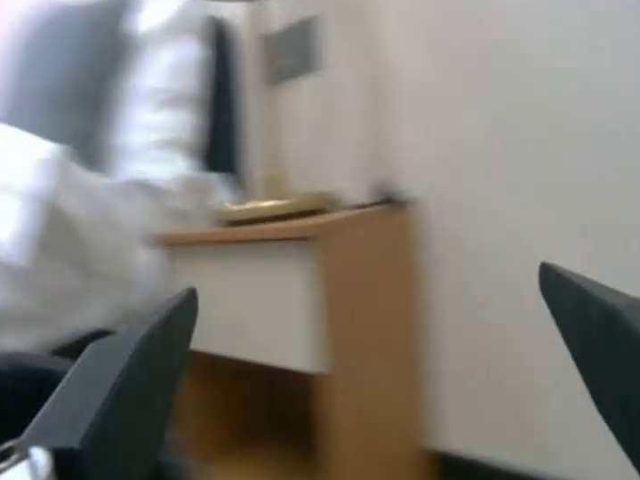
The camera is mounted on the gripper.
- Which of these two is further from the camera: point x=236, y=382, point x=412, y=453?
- Point x=236, y=382.
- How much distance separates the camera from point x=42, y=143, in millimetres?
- About 633 millimetres.
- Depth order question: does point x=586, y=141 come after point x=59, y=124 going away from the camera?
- No.
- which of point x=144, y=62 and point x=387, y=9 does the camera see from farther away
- Point x=144, y=62.
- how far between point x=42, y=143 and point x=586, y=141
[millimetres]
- About 812 millimetres.
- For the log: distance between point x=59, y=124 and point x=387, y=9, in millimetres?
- About 692 millimetres.
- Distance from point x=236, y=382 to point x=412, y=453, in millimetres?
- About 400 millimetres.
